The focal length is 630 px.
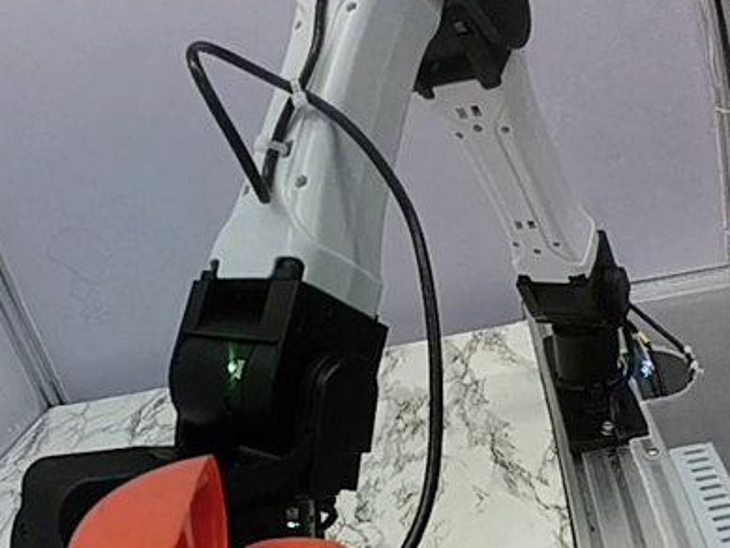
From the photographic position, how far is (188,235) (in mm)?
808

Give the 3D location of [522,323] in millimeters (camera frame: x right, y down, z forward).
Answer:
(184, 55, 723)

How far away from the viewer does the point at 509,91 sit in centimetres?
36.8

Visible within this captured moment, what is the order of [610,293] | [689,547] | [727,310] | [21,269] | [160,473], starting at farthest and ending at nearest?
[21,269]
[727,310]
[610,293]
[689,547]
[160,473]

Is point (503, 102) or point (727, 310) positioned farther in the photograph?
point (727, 310)

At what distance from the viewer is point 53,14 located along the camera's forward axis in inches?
28.30

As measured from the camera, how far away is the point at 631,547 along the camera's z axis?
1.237 feet

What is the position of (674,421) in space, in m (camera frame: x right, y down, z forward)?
(0.266, 0.116, 0.486)

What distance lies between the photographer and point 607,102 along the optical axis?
679 mm

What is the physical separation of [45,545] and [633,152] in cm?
70.7

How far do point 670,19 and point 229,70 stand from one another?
0.517 metres

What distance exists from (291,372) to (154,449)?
66 millimetres

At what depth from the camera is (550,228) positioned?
44.3 cm

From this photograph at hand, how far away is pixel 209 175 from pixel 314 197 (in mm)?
566

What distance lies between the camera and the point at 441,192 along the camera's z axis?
29.41 inches

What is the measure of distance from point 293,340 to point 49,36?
725mm

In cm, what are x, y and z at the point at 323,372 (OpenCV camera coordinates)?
(-1.5, 3.5, 22.6)

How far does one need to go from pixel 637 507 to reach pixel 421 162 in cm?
45.8

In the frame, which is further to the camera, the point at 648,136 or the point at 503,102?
the point at 648,136

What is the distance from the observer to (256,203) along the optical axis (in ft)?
0.855

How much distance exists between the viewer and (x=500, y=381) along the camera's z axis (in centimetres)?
61.5

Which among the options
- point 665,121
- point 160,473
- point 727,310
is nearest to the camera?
point 160,473
